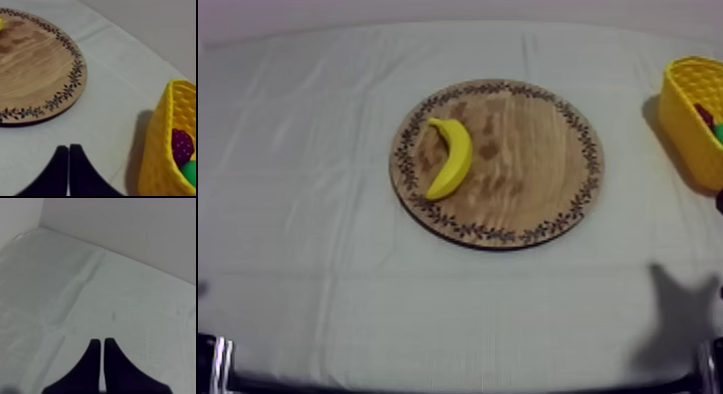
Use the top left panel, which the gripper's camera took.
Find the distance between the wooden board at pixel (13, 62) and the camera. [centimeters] 38.9 centimeters
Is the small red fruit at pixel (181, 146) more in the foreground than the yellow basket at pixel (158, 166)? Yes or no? no
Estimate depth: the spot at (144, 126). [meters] 0.433 meters
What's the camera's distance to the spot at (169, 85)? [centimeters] 35.4 centimeters
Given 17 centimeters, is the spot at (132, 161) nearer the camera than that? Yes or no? no
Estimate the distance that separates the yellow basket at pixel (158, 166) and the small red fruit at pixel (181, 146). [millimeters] 122 millimeters
